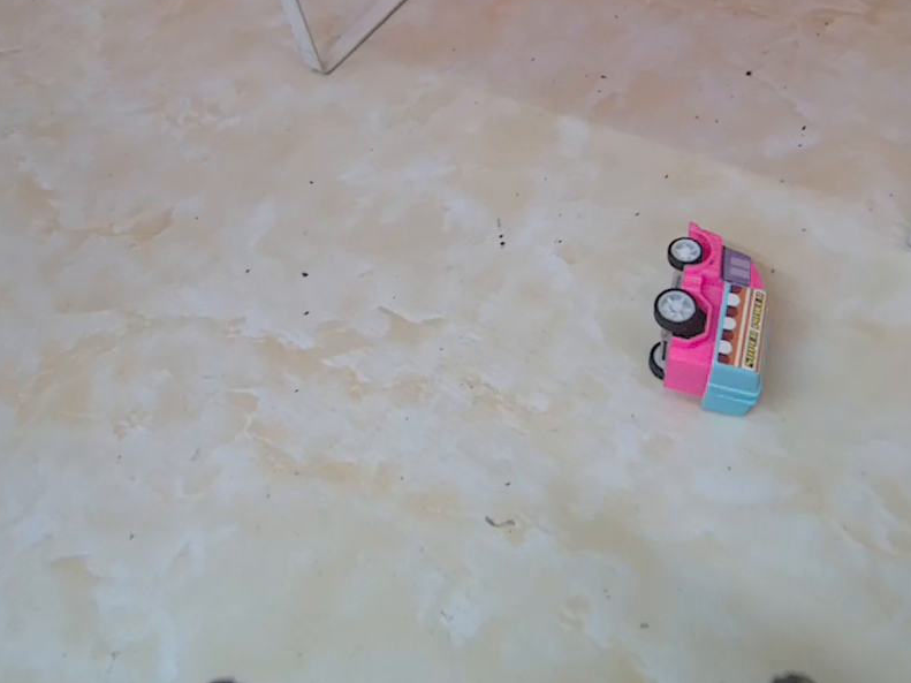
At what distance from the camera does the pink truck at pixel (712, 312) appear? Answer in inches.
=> 9.3 in
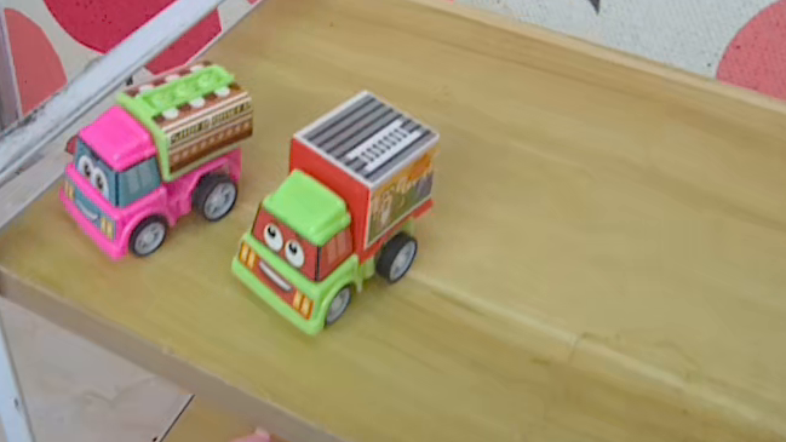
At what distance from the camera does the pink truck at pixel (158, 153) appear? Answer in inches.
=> 8.2 in
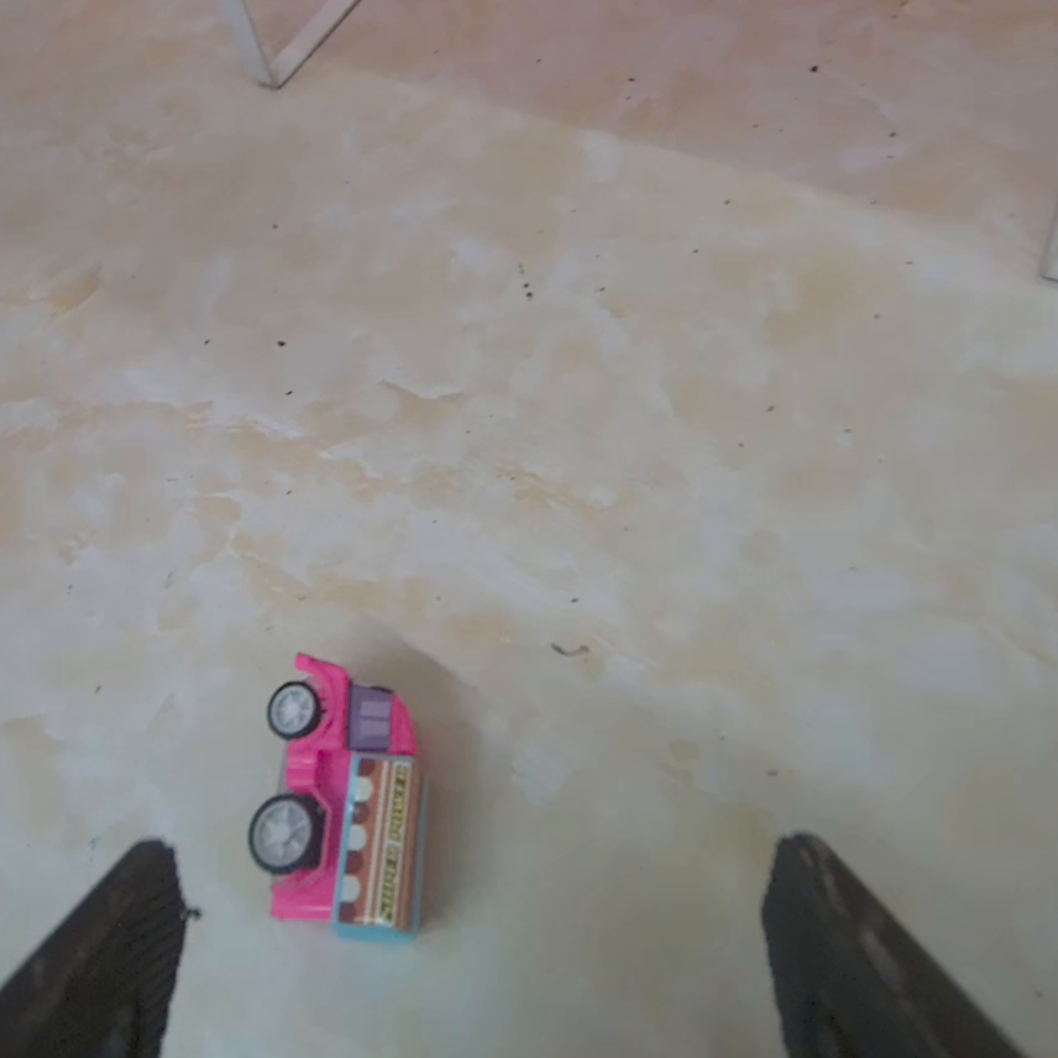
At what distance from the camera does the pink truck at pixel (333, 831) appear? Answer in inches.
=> 6.4 in
